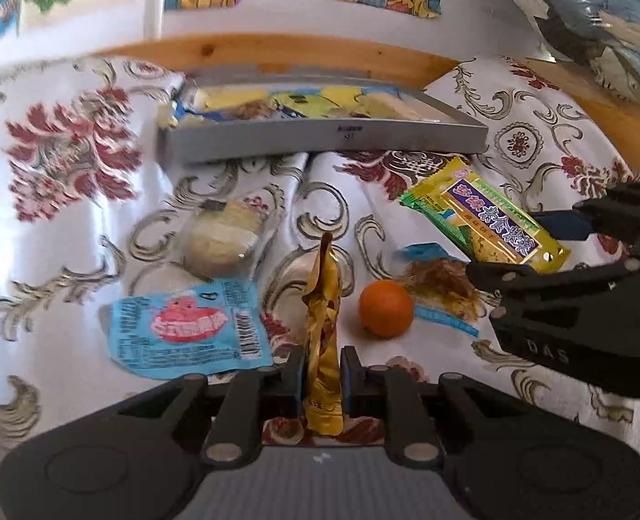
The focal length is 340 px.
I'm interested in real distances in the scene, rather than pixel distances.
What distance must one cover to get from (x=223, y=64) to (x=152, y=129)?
0.234 m

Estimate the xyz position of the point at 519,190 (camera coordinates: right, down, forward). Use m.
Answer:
(0.228, -0.082, 0.331)

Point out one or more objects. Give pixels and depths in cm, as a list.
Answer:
- gold foil snack packet (322, 320): 14.7 cm
- pink cartoon (186, 328): 17.3 cm

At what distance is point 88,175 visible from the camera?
0.229 m

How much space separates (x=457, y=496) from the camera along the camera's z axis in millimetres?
43

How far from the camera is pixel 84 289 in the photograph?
169mm

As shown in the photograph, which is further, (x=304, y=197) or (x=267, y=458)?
(x=304, y=197)

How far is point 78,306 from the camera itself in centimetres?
15.9

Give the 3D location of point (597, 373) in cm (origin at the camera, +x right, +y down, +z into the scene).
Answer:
(8.6, 3.4, 7.3)

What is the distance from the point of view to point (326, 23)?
50.7cm

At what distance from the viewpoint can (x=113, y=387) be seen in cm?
13.4

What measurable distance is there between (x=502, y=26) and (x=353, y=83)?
455mm

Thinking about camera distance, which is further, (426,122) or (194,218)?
(426,122)

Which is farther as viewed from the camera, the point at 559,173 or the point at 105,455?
the point at 559,173

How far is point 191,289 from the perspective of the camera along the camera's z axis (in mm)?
198

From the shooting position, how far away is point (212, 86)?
1.482 ft

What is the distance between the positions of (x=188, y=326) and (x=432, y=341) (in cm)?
14.5

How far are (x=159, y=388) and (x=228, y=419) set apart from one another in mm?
27
